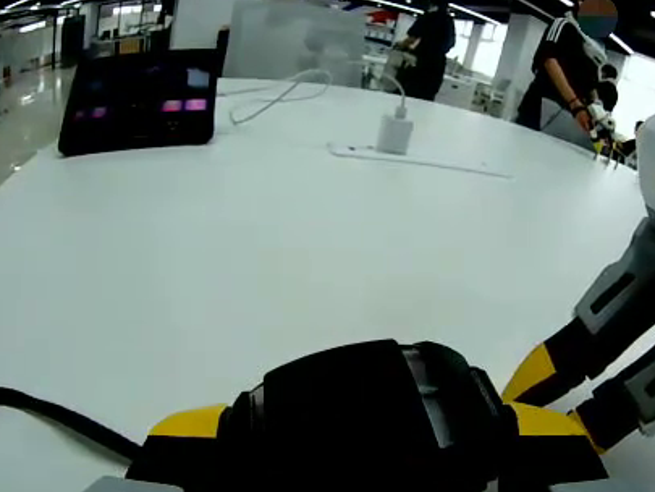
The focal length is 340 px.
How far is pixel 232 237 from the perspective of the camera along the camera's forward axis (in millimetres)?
260

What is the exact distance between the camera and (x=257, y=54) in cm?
96.6

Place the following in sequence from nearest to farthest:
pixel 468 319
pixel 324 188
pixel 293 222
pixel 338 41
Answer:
1. pixel 468 319
2. pixel 293 222
3. pixel 324 188
4. pixel 338 41

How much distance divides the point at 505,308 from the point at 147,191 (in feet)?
1.10

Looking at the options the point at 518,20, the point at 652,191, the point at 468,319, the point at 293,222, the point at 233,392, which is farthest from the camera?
the point at 518,20

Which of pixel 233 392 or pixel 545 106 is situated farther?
pixel 545 106

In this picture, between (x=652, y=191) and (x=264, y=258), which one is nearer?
(x=652, y=191)

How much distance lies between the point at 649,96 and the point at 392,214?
6.30 metres

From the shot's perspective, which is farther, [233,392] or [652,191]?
[233,392]

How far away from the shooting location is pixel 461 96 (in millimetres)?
3878

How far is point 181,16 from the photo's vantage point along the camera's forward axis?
11.136ft

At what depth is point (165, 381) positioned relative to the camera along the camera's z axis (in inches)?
5.94

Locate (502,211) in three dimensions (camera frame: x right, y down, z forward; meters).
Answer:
(0.214, -0.044, 0.382)

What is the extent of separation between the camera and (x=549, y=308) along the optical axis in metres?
0.24

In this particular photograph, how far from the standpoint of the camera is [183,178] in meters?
0.33

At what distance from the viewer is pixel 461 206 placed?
37.1cm

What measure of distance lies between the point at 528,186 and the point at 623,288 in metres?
0.44

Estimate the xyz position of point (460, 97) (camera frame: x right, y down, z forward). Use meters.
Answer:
(1.641, -1.922, 3.855)

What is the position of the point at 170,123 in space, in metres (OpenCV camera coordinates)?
(-0.212, -0.160, 0.401)

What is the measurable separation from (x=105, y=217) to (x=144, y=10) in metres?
5.60

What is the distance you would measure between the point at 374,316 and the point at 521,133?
3.515 feet

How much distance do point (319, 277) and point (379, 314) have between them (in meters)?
0.05

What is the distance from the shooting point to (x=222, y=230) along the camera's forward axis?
26.6 centimetres
